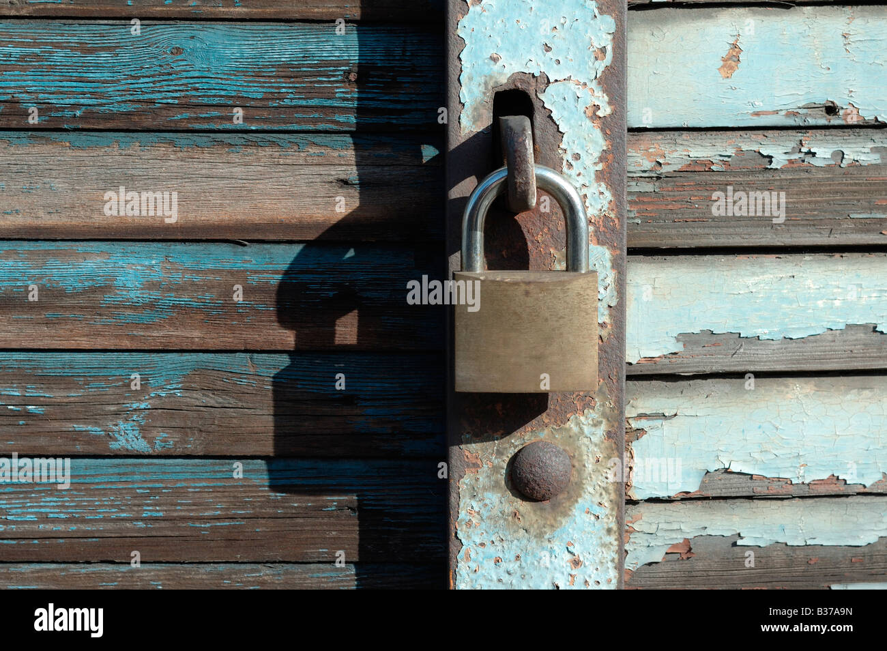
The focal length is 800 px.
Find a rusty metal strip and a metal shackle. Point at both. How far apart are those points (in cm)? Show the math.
Rusty metal strip: pixel (519, 162), depth ~ 26.7 cm
Metal shackle: pixel (546, 184), depth ~ 27.6 cm
Offset in the image plane ~ 1.2 cm
Depth offset = 27.6 - 26.7 = 0.9 cm
Distance = sqrt(offset in the image plane**2 + depth offset**2) = sqrt(1.2**2 + 0.9**2) = 1.5 cm
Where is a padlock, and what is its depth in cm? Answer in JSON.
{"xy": [526, 307], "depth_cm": 26.6}
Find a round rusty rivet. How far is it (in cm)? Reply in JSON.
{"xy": [540, 470], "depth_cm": 29.4}
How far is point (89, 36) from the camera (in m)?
0.325
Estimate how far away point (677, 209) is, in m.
0.325
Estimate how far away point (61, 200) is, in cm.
32.8
